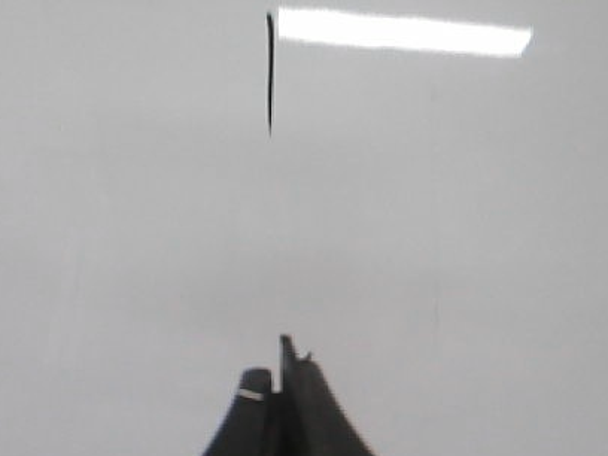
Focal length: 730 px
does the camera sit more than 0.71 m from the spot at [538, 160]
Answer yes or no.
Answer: no
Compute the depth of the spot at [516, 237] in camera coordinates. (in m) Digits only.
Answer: 0.389
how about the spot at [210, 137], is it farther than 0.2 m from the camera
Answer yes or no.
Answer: yes
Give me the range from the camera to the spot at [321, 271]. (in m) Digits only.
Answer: 0.395
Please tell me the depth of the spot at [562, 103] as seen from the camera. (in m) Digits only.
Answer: 0.378
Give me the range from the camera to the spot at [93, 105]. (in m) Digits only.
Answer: 0.385
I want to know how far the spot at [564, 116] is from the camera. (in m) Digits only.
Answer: 0.379
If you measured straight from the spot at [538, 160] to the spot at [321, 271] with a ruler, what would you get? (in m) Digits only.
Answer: 0.126
